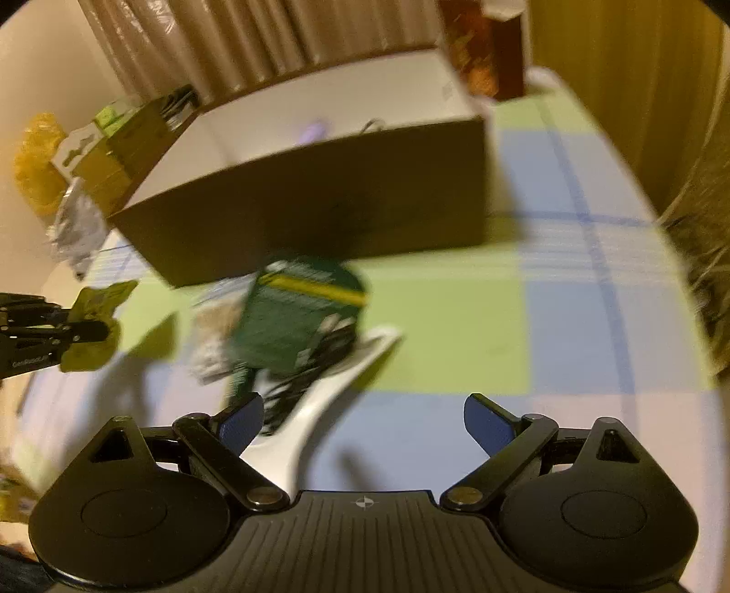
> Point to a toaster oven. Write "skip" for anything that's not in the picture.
skip
> The spot at pixel (404, 466) — depth? A rough figure will do.
Close to 20cm.
> Distance of the spot at pixel (302, 271) relative to the spot at pixel (444, 31)? A rough figure will do.
Looks like 46cm.
